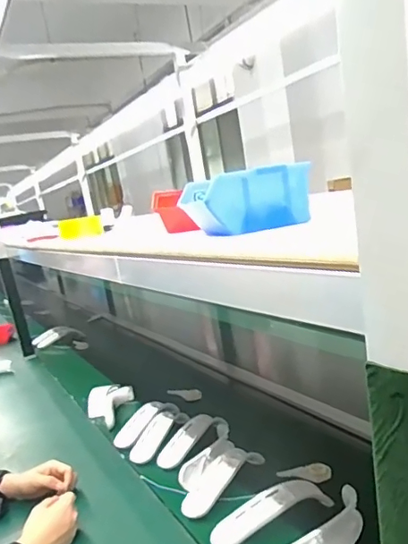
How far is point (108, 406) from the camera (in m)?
1.316
